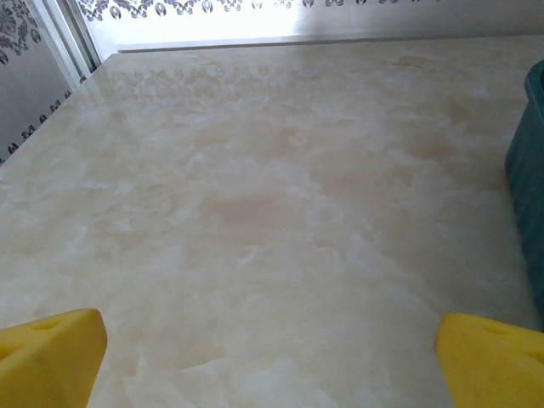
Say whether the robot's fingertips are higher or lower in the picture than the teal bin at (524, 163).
The robot's fingertips are lower in the picture.

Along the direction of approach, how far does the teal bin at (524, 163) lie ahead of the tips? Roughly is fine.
Approximately 4 inches.

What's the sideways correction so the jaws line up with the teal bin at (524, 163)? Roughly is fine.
Around 6 inches right.

